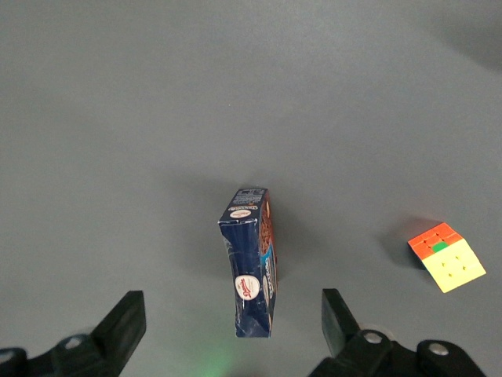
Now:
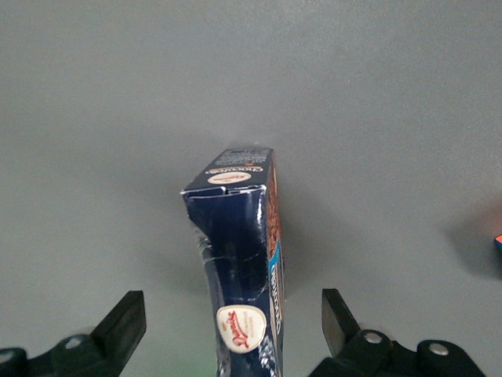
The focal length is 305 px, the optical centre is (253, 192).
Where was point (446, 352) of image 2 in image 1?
on the gripper
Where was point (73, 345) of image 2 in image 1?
on the gripper
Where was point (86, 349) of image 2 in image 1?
on the gripper
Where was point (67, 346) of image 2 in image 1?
on the gripper
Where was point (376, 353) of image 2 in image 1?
on the gripper
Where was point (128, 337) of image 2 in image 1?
on the gripper
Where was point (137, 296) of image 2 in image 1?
on the gripper
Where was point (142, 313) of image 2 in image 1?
on the gripper
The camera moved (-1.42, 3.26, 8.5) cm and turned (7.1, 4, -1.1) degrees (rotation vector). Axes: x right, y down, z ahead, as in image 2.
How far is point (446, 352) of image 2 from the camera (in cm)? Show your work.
Same point in image 1: it moves with the camera, so can't triangulate
Depth ≈ 9.2 cm
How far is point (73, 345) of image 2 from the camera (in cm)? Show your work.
Same point in image 1: it moves with the camera, so can't triangulate
Depth ≈ 10.2 cm
